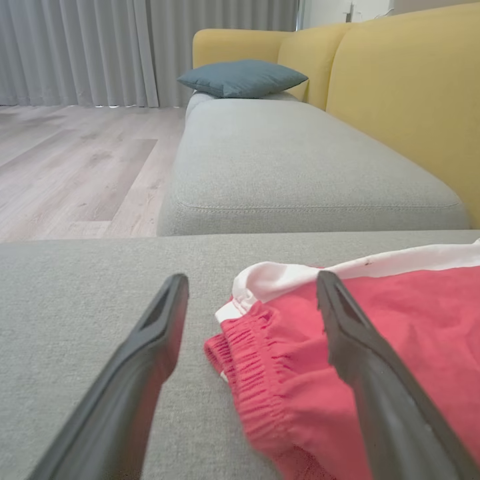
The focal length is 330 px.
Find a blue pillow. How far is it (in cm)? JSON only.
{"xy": [246, 79], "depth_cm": 146.5}
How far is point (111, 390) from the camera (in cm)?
6.4
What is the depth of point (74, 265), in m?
0.309
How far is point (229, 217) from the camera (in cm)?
52.0
